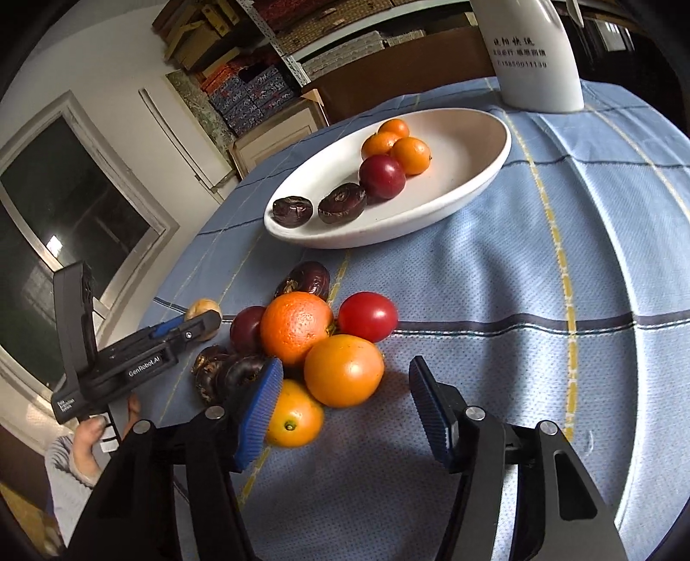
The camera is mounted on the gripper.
- How much jaw opening does the orange near 343,367 require?
A: 21 mm B: 11 mm C: 38 mm
- C
- What's the depth to the plate?
A: 102 mm B: 21 mm C: 47 mm D: 222 mm
- D
- Which of the two, the orange near 343,367 or the dark red fruit near 367,316, is further from the camera?
A: the orange B: the dark red fruit
- B
